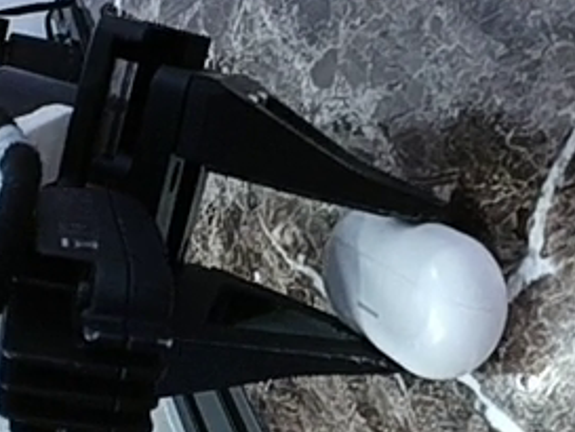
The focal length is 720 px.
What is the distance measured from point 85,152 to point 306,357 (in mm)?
78

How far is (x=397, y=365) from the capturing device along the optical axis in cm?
19.6

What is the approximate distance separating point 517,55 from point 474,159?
0.031m

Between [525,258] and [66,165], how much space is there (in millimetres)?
118

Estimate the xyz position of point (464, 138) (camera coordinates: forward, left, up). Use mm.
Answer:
(202, -51, 22)

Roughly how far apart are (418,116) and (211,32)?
0.176 m

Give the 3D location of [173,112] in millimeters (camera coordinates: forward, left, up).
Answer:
(165, 27, 24)

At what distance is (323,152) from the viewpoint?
176 millimetres

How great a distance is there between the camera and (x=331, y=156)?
17.7 centimetres

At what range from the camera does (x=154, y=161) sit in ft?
0.549

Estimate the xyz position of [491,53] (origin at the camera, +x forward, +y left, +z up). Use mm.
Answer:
(196, -58, 46)

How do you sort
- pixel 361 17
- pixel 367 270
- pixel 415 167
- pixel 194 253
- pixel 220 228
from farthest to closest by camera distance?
1. pixel 194 253
2. pixel 220 228
3. pixel 361 17
4. pixel 415 167
5. pixel 367 270

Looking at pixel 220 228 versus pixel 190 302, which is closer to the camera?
pixel 190 302

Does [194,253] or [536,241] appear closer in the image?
[536,241]

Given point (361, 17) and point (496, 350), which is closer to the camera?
point (496, 350)

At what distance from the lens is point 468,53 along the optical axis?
0.204 m

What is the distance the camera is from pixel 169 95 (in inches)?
6.50

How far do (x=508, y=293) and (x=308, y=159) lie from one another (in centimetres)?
6.3

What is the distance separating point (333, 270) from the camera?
0.674 ft

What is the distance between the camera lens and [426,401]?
0.205 m

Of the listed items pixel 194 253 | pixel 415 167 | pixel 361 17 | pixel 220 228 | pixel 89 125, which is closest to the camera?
pixel 89 125

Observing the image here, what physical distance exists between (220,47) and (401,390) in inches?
8.10

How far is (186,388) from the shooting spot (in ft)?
0.603
